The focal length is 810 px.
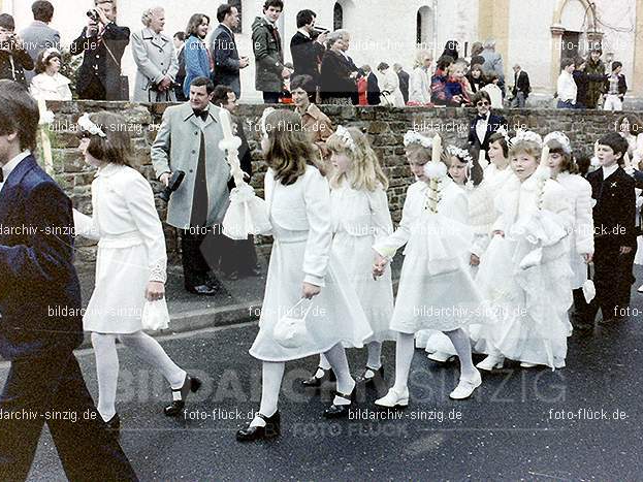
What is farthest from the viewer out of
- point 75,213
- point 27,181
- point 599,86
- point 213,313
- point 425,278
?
point 599,86

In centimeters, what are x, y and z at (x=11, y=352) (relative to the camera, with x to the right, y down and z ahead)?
(-119, 43, 317)

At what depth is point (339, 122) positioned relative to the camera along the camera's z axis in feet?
39.0

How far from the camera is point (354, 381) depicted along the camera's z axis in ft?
19.1

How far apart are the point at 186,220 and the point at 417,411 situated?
12.8 feet

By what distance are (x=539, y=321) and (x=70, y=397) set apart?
4.31 meters

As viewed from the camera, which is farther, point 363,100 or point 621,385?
point 363,100

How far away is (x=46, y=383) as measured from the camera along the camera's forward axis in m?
3.23

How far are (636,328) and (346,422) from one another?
4.03m

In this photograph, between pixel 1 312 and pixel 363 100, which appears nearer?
pixel 1 312

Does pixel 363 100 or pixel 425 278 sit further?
pixel 363 100

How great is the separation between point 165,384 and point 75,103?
4.21 m

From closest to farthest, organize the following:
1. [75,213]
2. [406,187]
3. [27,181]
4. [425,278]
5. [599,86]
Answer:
[27,181]
[75,213]
[425,278]
[406,187]
[599,86]

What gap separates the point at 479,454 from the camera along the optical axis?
15.5ft

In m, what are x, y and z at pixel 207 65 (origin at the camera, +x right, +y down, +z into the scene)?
(-1.41, -2.19, 10.18)

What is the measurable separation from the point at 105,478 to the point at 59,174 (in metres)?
5.96

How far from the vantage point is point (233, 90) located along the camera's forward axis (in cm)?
1062

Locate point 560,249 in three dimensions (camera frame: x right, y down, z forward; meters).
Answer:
(2.02, 0.07, 6.85)

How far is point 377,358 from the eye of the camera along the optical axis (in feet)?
20.3

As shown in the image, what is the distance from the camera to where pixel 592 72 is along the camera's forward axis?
67.6ft

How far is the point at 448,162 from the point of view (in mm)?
5824

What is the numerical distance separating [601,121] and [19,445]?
721 inches

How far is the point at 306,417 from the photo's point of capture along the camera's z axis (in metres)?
5.32
